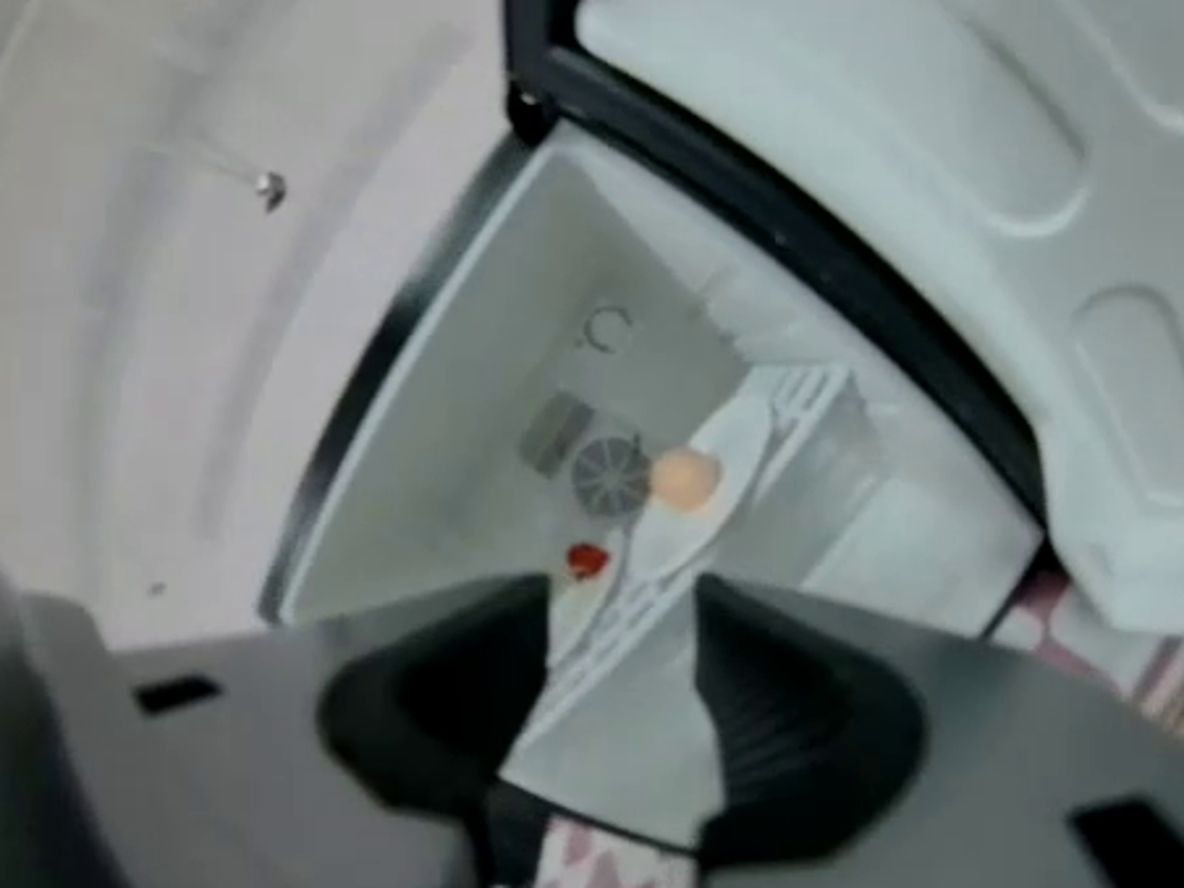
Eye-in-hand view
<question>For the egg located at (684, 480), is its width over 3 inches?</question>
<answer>No.</answer>
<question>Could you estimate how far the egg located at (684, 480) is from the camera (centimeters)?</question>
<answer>From the viewpoint of this photo, the egg located at (684, 480) is 23.9 centimeters away.</answer>
